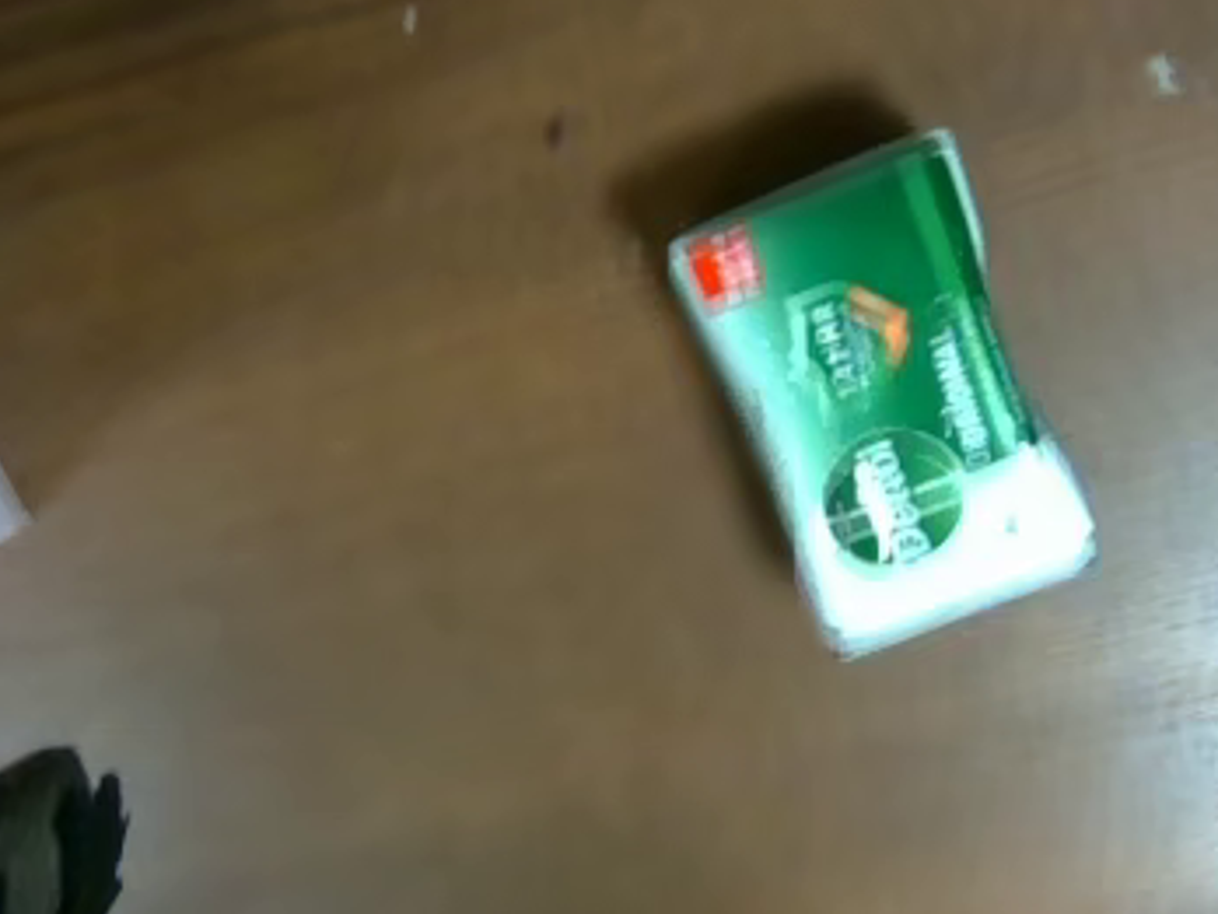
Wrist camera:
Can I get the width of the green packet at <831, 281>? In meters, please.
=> It's about 0.049m across.
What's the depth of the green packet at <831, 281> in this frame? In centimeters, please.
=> Roughly 20.8cm.
